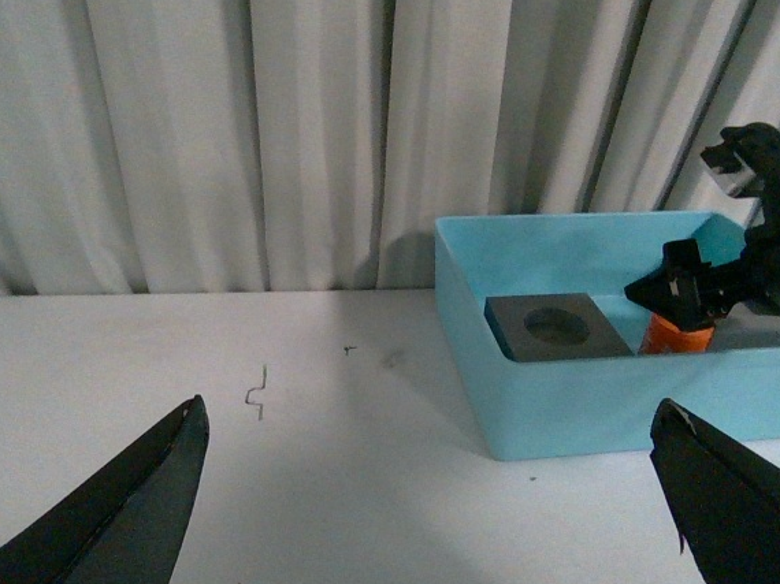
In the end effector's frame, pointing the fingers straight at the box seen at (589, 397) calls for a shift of 14.2 cm right and 18.2 cm down.
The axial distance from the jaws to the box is 20.9 cm.
